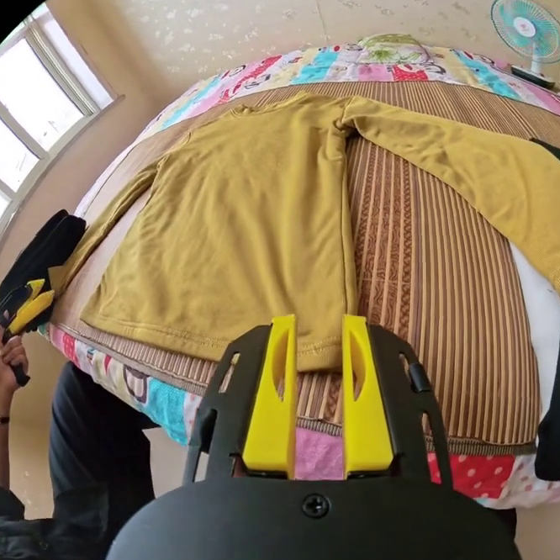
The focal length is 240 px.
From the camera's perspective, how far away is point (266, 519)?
0.111 ft

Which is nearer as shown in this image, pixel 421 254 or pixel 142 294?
pixel 421 254

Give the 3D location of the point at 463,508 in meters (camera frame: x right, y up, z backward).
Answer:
(0.041, -0.051, -0.026)

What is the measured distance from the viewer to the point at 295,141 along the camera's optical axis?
1.290 ft

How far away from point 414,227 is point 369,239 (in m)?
0.051

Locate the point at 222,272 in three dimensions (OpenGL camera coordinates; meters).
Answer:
(-0.066, 0.009, -0.274)

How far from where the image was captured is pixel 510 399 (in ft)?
0.371

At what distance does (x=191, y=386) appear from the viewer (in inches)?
8.54

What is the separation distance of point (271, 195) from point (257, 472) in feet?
1.047

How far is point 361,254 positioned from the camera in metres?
0.231

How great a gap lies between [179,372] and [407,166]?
0.382 meters

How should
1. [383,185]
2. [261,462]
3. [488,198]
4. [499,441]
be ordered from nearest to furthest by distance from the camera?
[261,462], [499,441], [488,198], [383,185]

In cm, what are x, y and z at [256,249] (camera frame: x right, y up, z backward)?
(-2.7, 3.5, -27.3)

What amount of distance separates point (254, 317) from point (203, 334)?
59 mm

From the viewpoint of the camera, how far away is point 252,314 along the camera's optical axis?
0.758ft

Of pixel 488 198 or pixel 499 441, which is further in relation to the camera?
pixel 488 198

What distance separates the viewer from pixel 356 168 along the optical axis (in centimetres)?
30.7

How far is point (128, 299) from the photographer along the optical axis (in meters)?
0.319

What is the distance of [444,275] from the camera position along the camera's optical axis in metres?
0.188

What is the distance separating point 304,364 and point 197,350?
11.7 centimetres

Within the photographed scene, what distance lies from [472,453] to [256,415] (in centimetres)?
17.9

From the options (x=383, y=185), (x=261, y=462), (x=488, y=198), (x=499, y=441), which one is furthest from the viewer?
(x=383, y=185)

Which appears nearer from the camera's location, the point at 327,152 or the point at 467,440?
the point at 467,440
